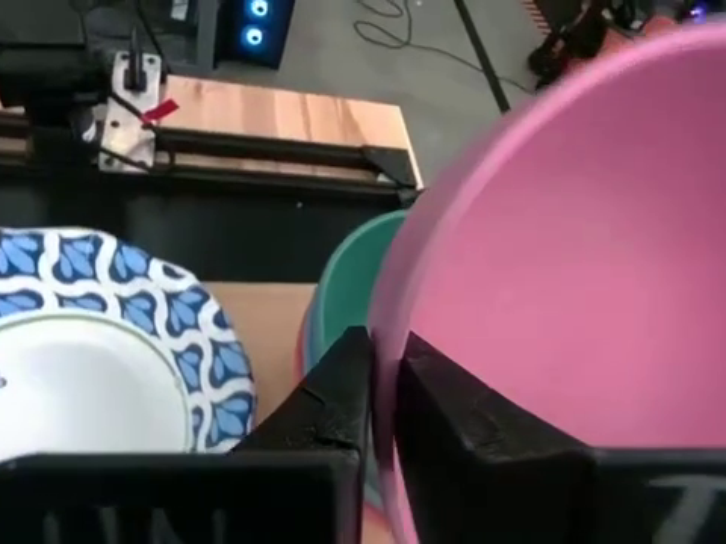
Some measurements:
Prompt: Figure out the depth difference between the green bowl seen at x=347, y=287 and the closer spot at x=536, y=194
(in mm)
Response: Roughly 91 millimeters

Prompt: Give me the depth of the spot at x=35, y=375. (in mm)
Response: Roughly 231 millimeters

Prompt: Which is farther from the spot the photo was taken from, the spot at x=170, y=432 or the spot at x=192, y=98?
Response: The spot at x=192, y=98

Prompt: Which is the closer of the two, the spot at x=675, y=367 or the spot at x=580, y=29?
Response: The spot at x=675, y=367

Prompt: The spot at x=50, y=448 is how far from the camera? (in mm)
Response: Roughly 221 millimeters

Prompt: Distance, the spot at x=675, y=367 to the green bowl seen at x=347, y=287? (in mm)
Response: Roughly 124 millimeters

